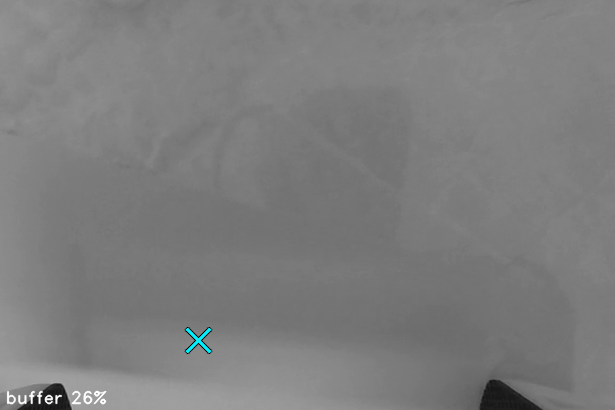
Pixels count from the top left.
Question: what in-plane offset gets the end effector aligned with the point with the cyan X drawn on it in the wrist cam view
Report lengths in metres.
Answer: left: 0.018m / up: 0.008m

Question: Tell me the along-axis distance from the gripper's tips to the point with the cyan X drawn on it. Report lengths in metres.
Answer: 0.012m

